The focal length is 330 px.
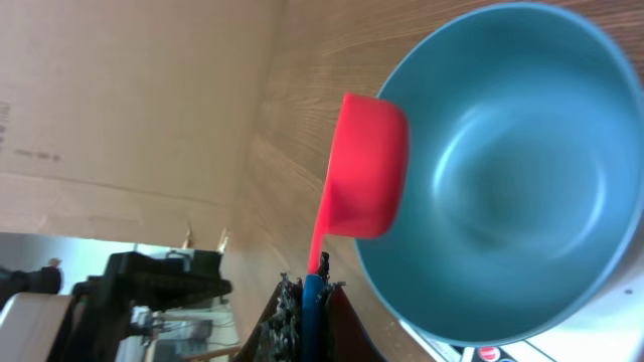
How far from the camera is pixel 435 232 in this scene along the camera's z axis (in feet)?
0.792

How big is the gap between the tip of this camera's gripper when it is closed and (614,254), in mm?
94

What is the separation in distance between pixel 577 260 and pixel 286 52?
750 millimetres

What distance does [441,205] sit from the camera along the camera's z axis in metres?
0.249

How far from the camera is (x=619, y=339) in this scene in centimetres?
15.9

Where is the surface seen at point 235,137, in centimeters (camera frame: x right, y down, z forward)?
(-24.2, -12.2, 95.0)

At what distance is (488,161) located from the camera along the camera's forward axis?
0.732 feet

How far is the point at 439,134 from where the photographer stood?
0.808 ft

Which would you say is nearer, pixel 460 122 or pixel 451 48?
pixel 451 48

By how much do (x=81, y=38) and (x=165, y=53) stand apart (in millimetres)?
171

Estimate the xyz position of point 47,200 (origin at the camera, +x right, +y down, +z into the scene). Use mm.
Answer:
(-660, 52, 786)

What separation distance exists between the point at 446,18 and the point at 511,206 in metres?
0.223

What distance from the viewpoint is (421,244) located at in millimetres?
235

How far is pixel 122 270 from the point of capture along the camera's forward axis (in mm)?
230

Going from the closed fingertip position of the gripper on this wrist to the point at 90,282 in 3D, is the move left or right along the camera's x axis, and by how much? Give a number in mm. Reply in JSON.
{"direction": "left", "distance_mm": 158}

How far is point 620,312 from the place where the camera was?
0.523 feet

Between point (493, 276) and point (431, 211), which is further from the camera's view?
point (431, 211)

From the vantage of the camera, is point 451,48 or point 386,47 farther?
point 386,47

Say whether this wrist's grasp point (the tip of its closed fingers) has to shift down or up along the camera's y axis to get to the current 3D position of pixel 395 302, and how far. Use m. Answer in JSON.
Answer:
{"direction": "down", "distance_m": 0.036}

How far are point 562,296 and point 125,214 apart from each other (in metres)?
0.962

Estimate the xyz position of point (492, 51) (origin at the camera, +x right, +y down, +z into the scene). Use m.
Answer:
(0.099, -0.073, 0.186)

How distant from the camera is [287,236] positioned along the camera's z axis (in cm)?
59.1

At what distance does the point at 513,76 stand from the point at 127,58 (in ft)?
2.761

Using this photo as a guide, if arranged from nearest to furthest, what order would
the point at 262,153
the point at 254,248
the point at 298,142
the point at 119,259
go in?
the point at 119,259, the point at 298,142, the point at 254,248, the point at 262,153

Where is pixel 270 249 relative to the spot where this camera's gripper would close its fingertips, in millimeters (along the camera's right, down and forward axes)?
(-97, 105, 556)

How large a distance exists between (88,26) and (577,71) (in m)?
0.894

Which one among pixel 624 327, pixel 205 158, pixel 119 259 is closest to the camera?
pixel 624 327
